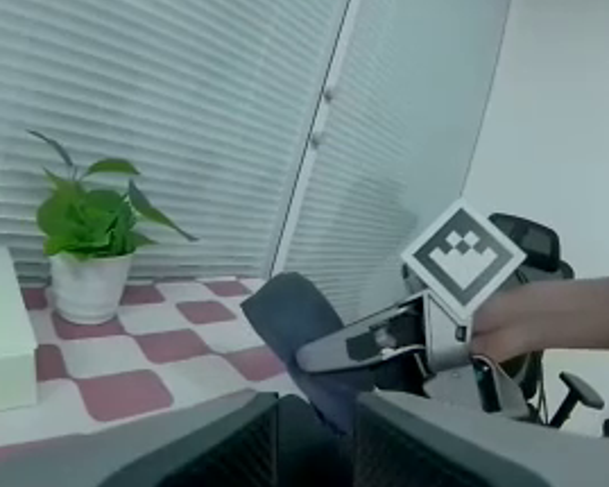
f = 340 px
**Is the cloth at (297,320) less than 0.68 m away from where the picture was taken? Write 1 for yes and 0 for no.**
1

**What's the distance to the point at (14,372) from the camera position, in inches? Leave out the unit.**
8.8

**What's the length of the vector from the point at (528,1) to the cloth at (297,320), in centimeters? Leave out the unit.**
213.9

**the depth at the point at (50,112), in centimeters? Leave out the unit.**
39.7

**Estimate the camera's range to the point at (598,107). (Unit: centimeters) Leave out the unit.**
122.6

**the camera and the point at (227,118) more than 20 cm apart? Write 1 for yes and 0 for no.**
1

